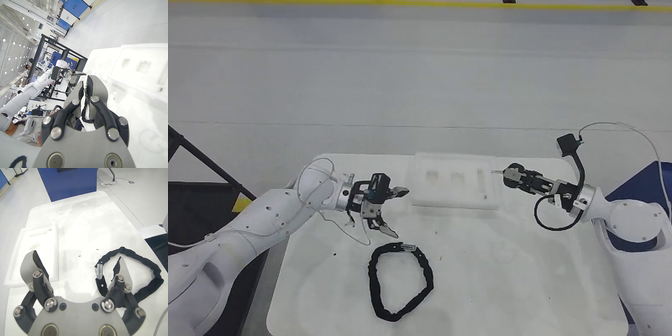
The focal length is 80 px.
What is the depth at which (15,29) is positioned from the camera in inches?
152.10

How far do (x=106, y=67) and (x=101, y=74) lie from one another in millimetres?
58

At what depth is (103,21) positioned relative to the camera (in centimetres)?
176.0

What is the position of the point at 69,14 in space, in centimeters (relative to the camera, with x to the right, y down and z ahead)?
(-83.7, -373.3, 377.8)

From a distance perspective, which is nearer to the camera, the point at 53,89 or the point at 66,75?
the point at 66,75

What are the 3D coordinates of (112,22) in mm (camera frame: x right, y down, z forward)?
(599, -1321, 1468)

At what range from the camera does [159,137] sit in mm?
220

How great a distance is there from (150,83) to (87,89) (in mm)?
281

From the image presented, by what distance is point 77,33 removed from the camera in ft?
11.150

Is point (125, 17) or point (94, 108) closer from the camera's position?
point (94, 108)

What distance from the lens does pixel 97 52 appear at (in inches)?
25.25

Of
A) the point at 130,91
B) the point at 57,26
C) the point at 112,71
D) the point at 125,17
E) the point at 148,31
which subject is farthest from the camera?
the point at 57,26

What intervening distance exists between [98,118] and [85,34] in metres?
3.052

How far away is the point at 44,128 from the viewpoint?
0.066m

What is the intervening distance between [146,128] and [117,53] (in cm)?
38.1

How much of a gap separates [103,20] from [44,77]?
217.6 centimetres

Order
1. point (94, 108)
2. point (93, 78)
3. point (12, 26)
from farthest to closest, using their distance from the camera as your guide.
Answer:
point (12, 26) → point (93, 78) → point (94, 108)

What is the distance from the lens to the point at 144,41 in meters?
0.842

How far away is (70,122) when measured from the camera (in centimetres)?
7.9

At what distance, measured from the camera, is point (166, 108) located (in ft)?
0.740

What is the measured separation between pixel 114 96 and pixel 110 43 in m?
1.290

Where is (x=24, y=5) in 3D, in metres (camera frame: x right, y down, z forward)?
(-2.675, -3.469, 2.915)
